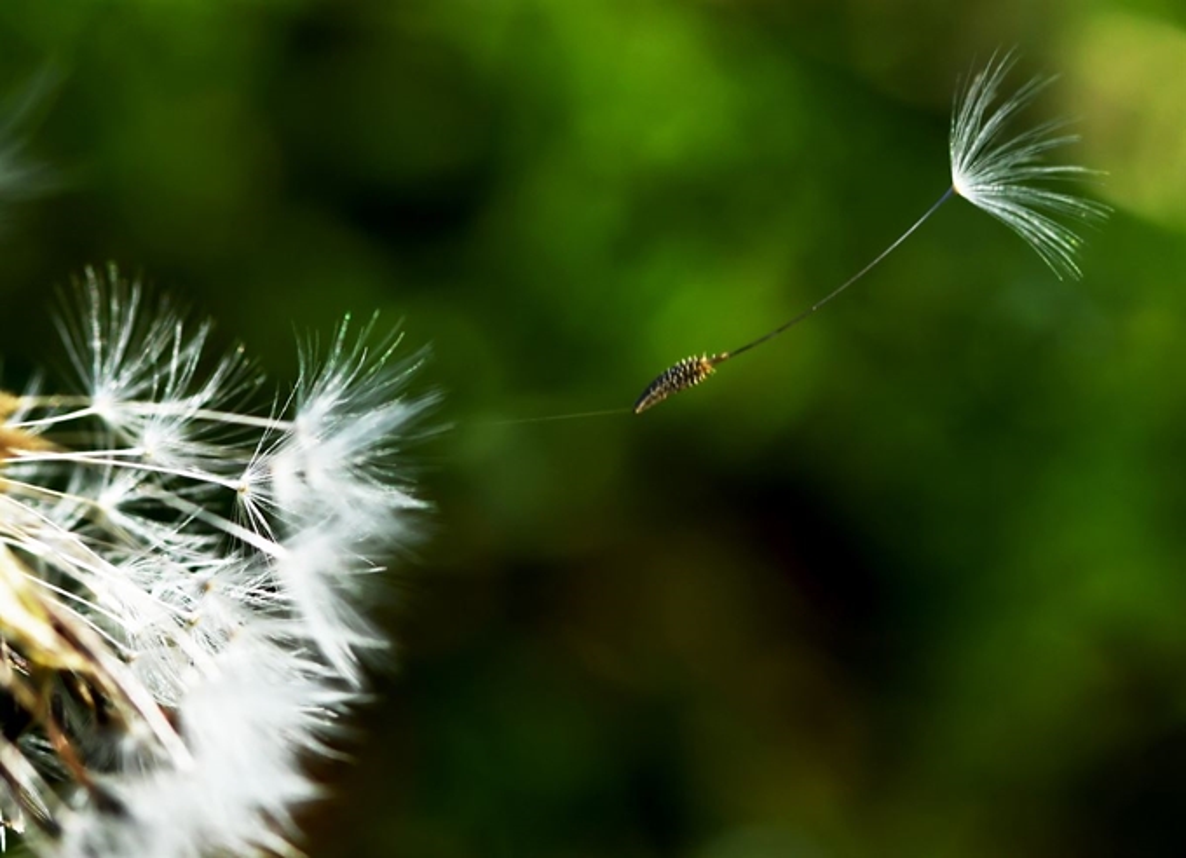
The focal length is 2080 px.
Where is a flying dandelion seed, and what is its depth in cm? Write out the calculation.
Position in the image: (975, 182)
Edge pixels: (637, 412), (1076, 136)
Apparent span = sqrt((1076 - 637)**2 + (412 - 136)**2) = 519 px
Physical span ~ 1.9 cm
Distance from the camera = focal length * physical span / apparent span = 2080 * 1.9 / 519 = 7.6 cm
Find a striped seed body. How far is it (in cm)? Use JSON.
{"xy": [677, 379], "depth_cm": 6.6}
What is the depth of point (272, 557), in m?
0.068
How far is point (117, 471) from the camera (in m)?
0.075
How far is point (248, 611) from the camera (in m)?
0.069
